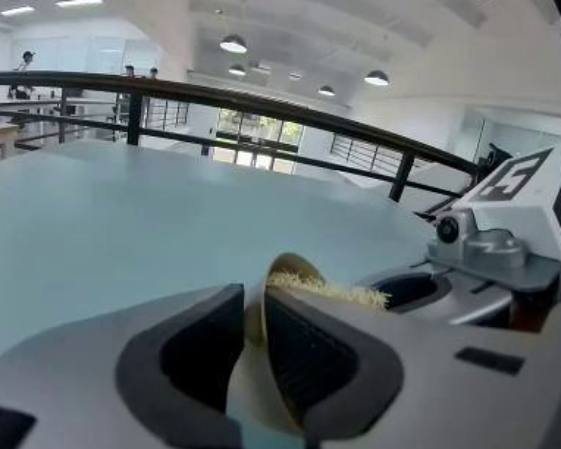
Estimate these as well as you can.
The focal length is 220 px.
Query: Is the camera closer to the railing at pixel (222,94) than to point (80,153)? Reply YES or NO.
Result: NO
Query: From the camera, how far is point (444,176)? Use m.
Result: The camera is 2.904m from point (444,176).
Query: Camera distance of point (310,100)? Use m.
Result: That's 5.543m.
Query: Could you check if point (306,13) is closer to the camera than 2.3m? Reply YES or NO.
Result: NO
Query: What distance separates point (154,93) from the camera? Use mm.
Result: That's 697mm.
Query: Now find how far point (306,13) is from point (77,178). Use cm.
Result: They're about 509.3cm apart.
